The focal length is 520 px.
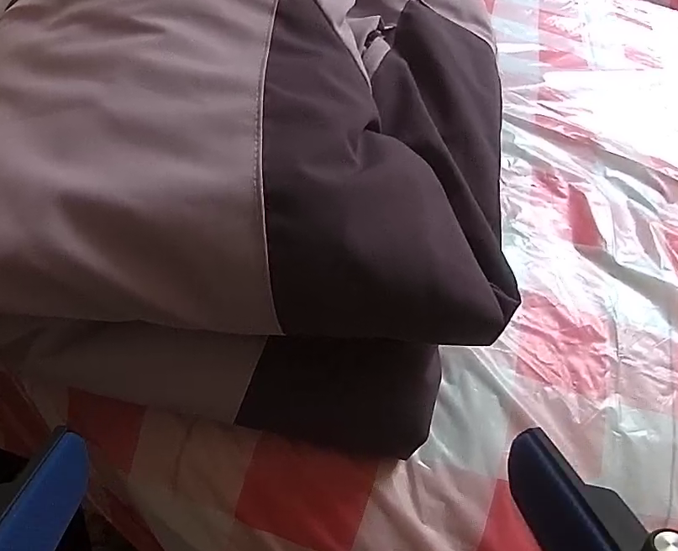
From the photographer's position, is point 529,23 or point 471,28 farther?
point 529,23

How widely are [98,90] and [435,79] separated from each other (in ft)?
0.545

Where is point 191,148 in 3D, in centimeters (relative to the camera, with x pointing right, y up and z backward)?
(-4.9, 4.3, -16.7)

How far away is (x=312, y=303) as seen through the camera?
168mm

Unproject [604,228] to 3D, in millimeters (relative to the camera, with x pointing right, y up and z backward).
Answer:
(189, 34, -334)

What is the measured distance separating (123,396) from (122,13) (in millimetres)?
171

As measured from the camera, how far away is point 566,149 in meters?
0.385

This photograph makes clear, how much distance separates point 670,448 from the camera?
237 millimetres

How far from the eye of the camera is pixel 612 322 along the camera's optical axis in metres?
0.286

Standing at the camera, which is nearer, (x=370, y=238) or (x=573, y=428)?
(x=370, y=238)

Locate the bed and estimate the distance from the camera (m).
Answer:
(464, 546), 0.209 m

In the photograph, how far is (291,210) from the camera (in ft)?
0.536

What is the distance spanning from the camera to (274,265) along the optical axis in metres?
0.163

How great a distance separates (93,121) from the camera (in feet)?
0.560

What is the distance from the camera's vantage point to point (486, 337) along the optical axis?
17.8 cm

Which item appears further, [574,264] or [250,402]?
[574,264]

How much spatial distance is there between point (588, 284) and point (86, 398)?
0.299m

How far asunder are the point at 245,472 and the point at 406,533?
79mm

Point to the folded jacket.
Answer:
[145, 143]
